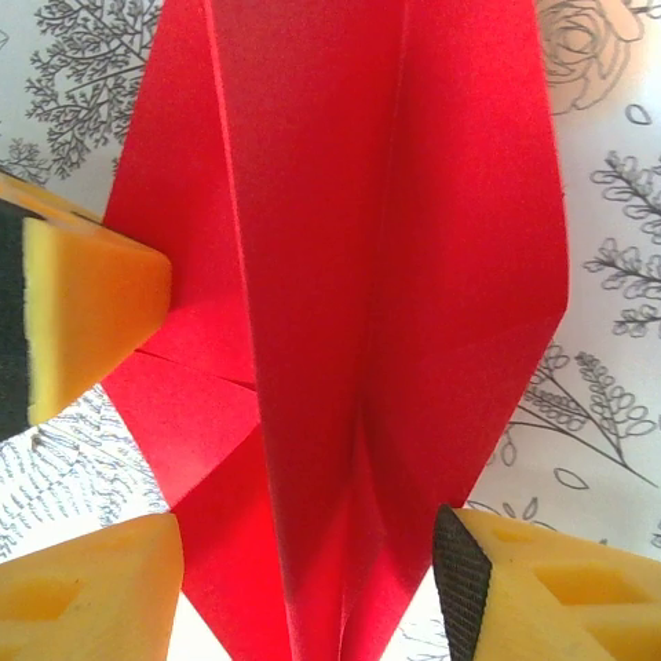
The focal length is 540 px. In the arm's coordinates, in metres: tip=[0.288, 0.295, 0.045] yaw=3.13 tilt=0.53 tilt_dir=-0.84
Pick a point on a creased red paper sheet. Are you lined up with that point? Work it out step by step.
Creased red paper sheet: at (338, 165)
Where the gripper would land: (328, 514)
Offset right in the picture ≈ 0.006 m
Offset up in the picture ≈ 0.063 m
Picture right, in the arm's axes = (cos(yaw), sin(yaw)) = (cos(3.13), sin(3.13)) = (-1.000, 0.012)
Picture up, in the arm's axes = (-sin(yaw), cos(yaw)) = (-0.012, -1.000)
Move = offset right * picture right + offset up * picture up = 0.006 * (-1.000, 0.012) + 0.063 * (-0.012, -1.000) = (-0.007, -0.063) m
Goal = tip + move = (0.288, 0.295) + (-0.007, -0.063) = (0.281, 0.232) m
Distance to move = sqrt((-0.007)^2 + (-0.063)^2) = 0.063 m
Lined up (within 0.02 m)? 0.063 >= 0.02, so no
